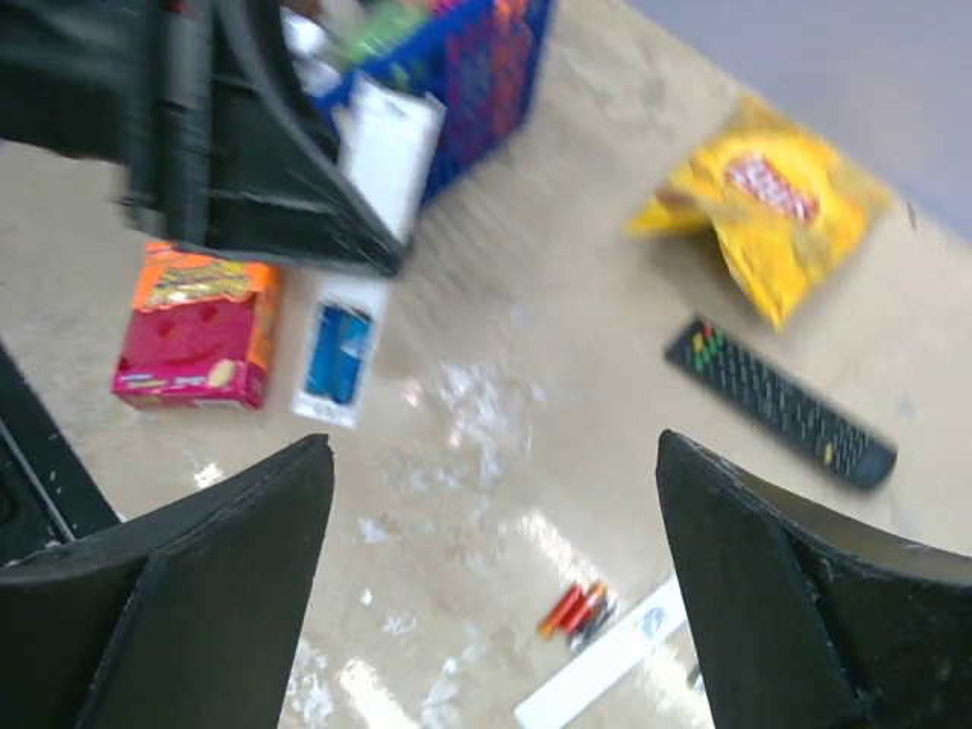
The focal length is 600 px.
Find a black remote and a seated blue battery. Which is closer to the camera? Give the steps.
Black remote: pixel (861, 459), depth ≈ 44.2 cm
Seated blue battery: pixel (331, 315), depth ≈ 25.9 cm
Comparison: 25.9 < 44.2
Closer to the camera: seated blue battery
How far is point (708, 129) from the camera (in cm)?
59.1
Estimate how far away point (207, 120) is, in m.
0.21
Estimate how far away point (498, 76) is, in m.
0.49
